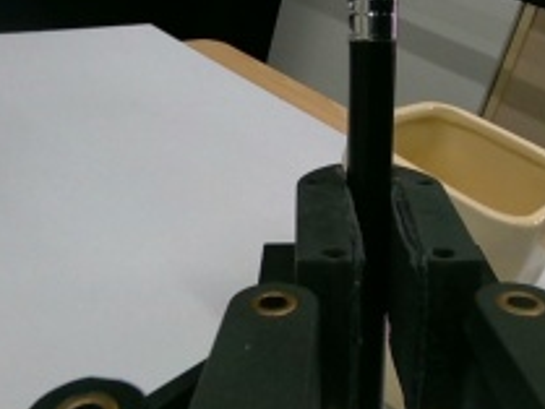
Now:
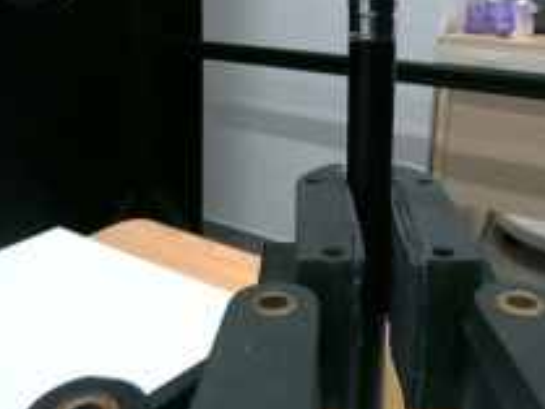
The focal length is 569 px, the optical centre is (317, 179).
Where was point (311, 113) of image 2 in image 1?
hidden
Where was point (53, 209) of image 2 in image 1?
hidden
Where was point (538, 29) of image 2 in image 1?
out of view
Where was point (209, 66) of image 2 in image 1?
out of view
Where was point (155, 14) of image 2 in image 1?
out of view
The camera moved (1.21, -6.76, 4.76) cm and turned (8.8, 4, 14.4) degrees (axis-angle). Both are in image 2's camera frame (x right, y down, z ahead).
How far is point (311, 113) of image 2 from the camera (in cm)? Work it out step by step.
Match in image 1: hidden, so can't triangulate
Depth by eye ≈ 161.0 cm
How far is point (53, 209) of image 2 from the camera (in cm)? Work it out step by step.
Match in image 1: hidden, so can't triangulate
Depth by eye ≈ 146.6 cm
